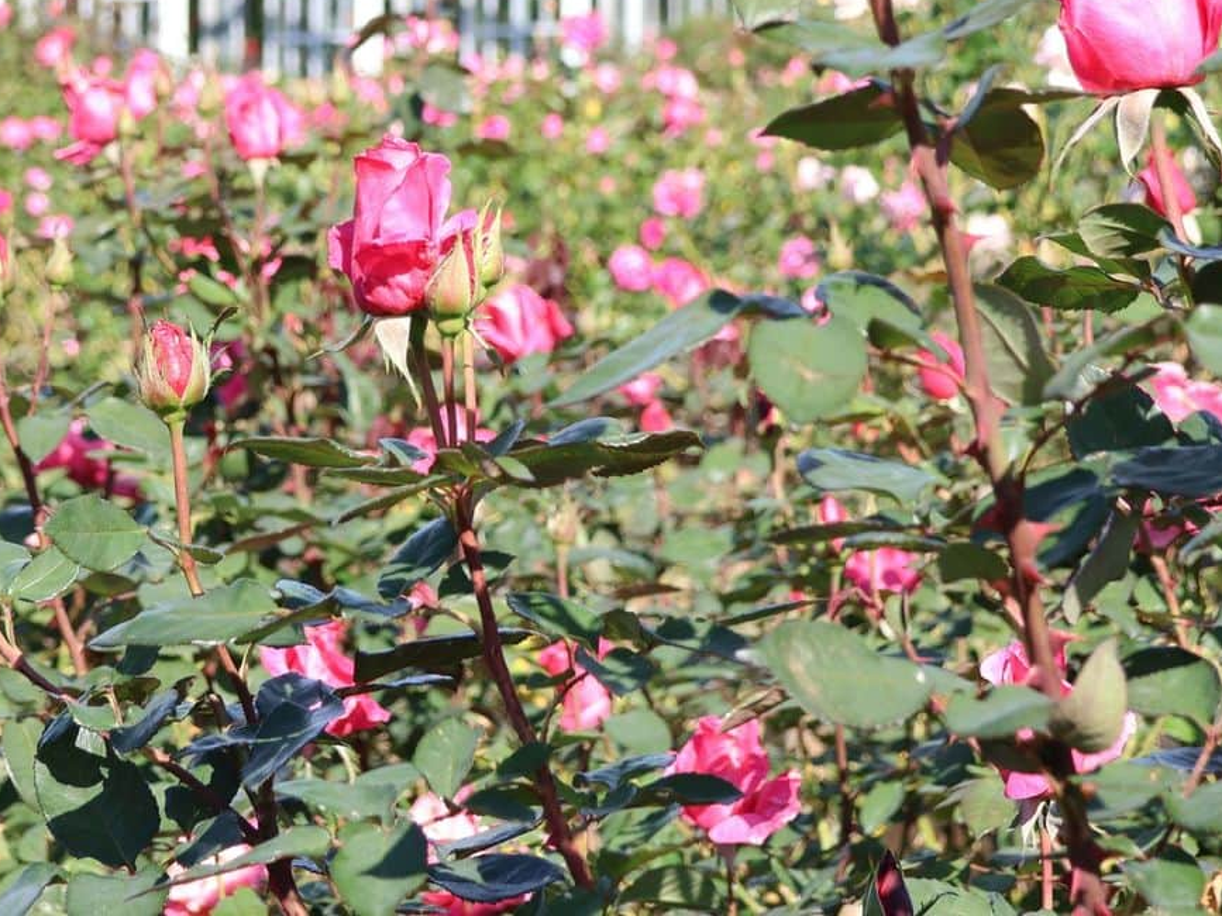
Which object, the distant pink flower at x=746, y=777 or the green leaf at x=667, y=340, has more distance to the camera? the distant pink flower
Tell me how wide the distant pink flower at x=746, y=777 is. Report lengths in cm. 6.3 centimeters
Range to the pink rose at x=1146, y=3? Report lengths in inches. 40.8 inches
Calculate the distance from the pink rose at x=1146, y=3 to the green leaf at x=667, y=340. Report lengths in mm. 219 millimeters
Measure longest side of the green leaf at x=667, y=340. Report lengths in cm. 8.1 centimeters
